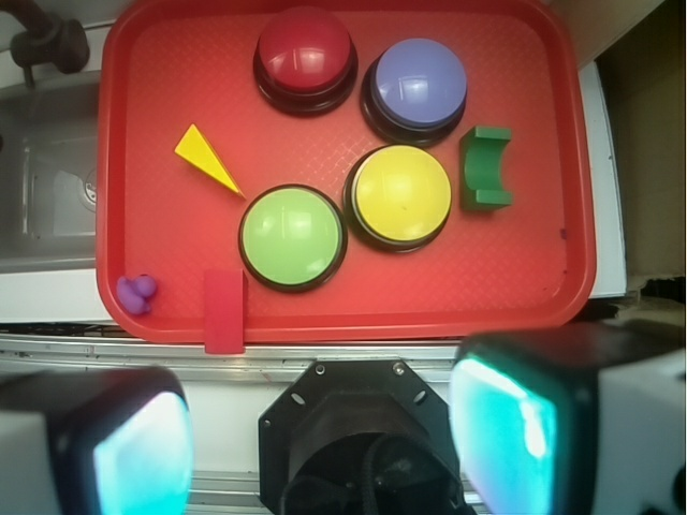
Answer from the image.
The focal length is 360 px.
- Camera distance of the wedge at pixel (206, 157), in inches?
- About 10.3in.
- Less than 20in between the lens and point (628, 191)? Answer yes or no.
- Yes
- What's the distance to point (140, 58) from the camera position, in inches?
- Roughly 11.5in.
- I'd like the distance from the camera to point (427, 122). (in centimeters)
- I'd estimate 26.1cm.
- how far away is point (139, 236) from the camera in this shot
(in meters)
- Approximately 0.287m.
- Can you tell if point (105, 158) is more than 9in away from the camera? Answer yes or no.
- Yes
